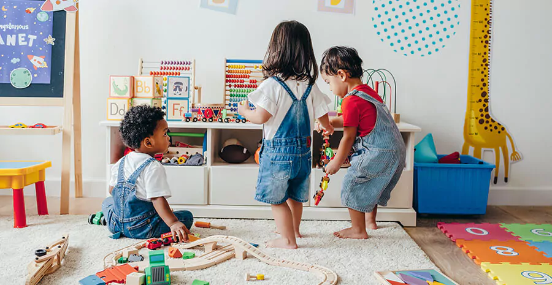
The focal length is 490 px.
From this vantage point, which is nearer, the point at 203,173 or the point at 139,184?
the point at 139,184

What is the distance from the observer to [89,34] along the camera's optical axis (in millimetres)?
2793

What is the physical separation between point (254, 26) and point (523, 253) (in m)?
1.78

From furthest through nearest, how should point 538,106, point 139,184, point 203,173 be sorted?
point 538,106 → point 203,173 → point 139,184

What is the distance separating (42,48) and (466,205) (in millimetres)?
2298

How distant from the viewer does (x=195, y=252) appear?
6.03ft

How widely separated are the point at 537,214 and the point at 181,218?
1929 millimetres

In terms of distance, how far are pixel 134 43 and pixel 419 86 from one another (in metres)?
1.67

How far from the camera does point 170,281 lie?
5.14 ft

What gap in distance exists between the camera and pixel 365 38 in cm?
279

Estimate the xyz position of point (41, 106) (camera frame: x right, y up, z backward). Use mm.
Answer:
(-1312, 202, -2721)

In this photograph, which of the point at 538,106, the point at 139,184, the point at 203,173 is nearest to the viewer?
the point at 139,184

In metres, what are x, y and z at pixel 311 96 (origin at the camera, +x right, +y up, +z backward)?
(0.14, 0.18, -1.91)

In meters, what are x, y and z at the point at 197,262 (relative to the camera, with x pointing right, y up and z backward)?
(-0.27, -0.42, -1.69)

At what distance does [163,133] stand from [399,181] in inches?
45.9

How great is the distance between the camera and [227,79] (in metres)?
2.63

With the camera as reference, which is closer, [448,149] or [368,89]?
[368,89]

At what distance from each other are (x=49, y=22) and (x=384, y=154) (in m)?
1.77

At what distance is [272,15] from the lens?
2.78 m

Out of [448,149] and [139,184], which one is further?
[448,149]

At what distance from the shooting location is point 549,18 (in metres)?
2.80

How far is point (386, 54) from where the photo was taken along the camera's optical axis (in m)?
2.81

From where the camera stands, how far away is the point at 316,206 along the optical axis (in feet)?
7.99
